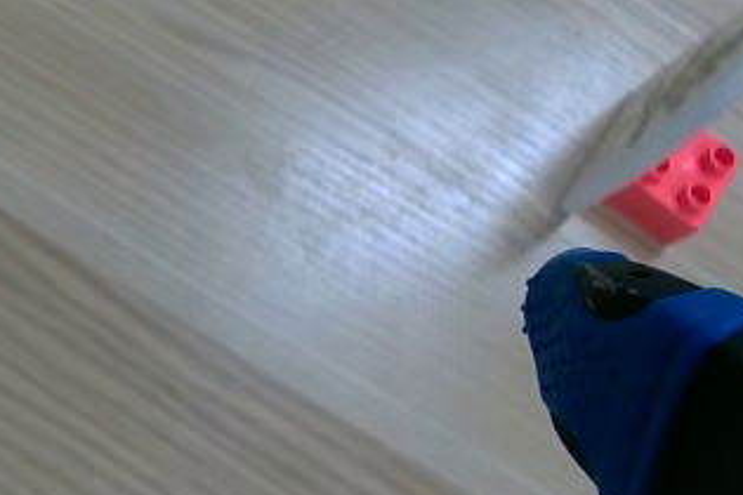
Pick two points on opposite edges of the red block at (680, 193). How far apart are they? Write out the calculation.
Real size ≈ 3.9 cm
Endpoints: (634, 227), (736, 154)
Size in the image = √((736 − 634)² + (227 − 154)²) = 125 px
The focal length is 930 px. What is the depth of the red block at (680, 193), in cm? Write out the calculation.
Depth = focal length × real size / size in the image = 930 × 3.9 / 125 = 29.0 cm
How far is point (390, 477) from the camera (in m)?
0.277
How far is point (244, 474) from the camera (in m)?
0.271
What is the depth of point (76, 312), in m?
0.275
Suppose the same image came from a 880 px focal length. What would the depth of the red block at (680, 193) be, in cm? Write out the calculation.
Depth = focal length × real size / size in the image = 880 × 3.9 / 125 = 27.5 cm
